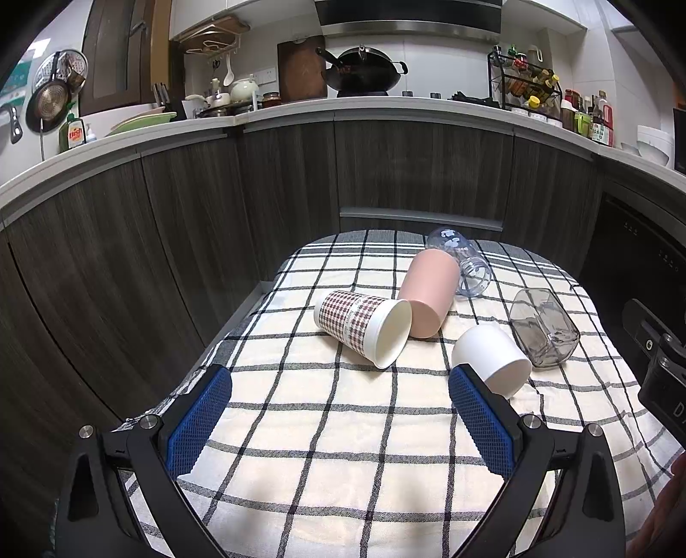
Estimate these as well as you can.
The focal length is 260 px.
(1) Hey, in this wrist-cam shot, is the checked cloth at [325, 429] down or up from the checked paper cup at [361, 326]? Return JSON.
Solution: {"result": "down"}
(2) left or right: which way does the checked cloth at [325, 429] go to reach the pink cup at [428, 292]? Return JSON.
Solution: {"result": "right"}
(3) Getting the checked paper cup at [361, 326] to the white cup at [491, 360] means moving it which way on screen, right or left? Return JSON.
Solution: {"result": "right"}
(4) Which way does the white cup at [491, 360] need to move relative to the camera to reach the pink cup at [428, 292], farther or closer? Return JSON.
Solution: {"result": "farther"}
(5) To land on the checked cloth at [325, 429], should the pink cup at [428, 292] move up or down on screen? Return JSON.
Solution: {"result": "down"}
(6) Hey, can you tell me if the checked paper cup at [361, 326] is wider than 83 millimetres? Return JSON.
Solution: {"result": false}
